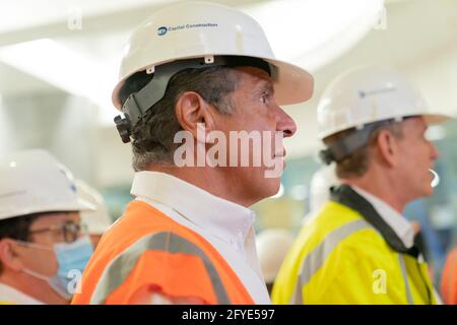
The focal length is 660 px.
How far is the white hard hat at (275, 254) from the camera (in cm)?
378.5
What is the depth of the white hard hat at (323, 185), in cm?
426.2
